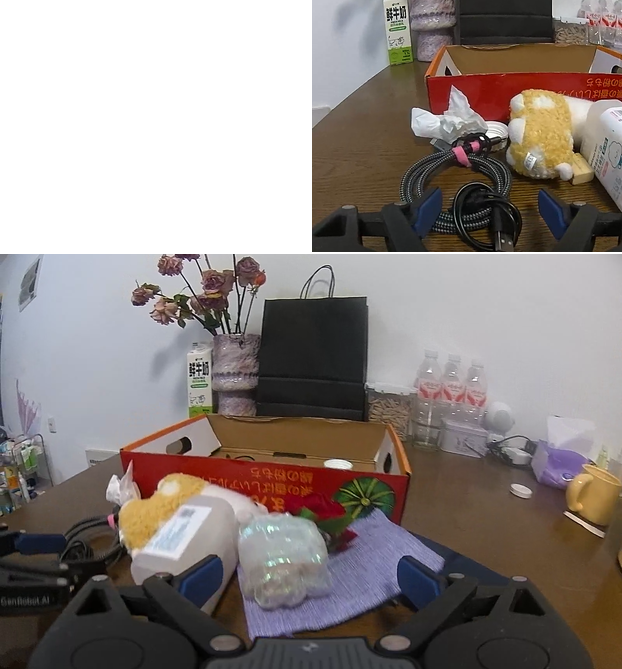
In camera coordinates, the point at (x=444, y=222) has a depth of 6 inches.
The distance from the camera to the table at pixel (x=341, y=163) is 10 inches.
The image puts the point at (x=430, y=28) at a depth of 24 inches.
The point at (x=400, y=67) and the table at pixel (x=341, y=163) are 18 inches apart.
From the viewpoint of this photo, the point at (x=385, y=61) is 31 inches away.
Along the camera's viewing axis, the point at (x=535, y=142) is 7 inches out.
Along the camera's viewing axis, the point at (x=506, y=142) is 10 inches out.
